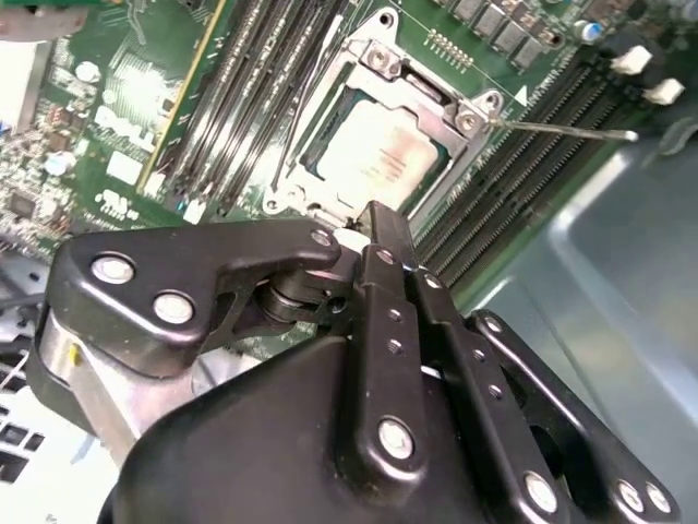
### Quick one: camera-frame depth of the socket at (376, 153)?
In camera coordinates, the socket at (376, 153) has a depth of 18.9 cm.

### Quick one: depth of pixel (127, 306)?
In camera coordinates, pixel (127, 306) has a depth of 6.6 cm.

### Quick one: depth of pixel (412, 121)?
In camera coordinates, pixel (412, 121) has a depth of 18.3 cm.

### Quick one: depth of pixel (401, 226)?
In camera coordinates, pixel (401, 226) has a depth of 15.3 cm.

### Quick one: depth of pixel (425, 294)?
In camera coordinates, pixel (425, 294) has a depth of 11.6 cm.

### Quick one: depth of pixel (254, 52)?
In camera coordinates, pixel (254, 52) has a depth of 17.2 cm.

